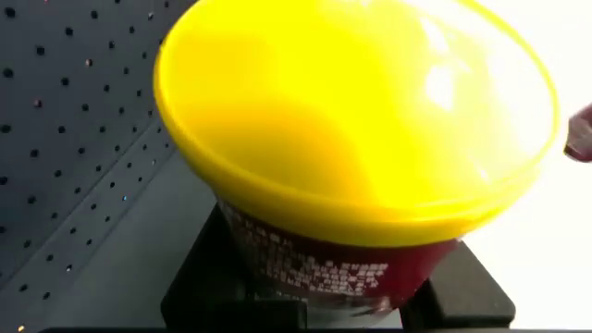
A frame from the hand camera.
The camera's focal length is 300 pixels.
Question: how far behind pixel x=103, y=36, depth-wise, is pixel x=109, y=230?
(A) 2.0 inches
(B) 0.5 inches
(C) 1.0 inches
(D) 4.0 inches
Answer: (A) 2.0 inches

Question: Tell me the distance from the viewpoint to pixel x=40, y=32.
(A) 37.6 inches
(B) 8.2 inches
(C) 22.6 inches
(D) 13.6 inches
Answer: (B) 8.2 inches

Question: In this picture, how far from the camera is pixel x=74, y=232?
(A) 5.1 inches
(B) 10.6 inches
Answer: (B) 10.6 inches

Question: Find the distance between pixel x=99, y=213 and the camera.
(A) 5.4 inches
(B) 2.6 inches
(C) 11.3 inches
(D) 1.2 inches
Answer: (C) 11.3 inches

